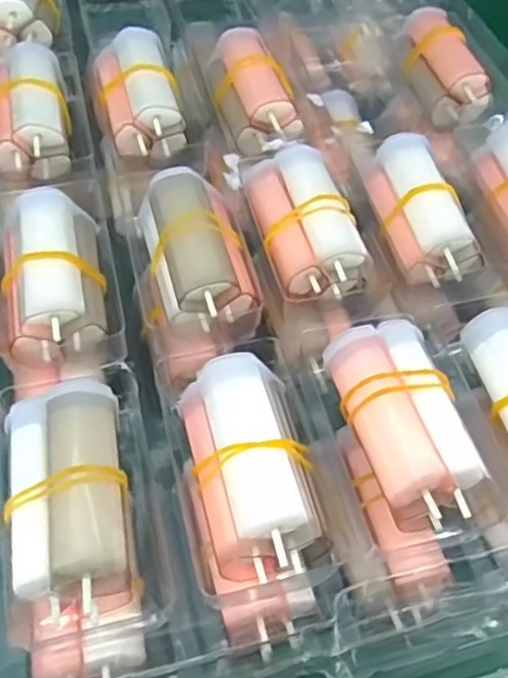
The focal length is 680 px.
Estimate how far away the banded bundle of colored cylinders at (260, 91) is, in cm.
33.9
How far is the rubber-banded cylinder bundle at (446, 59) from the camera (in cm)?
35.0
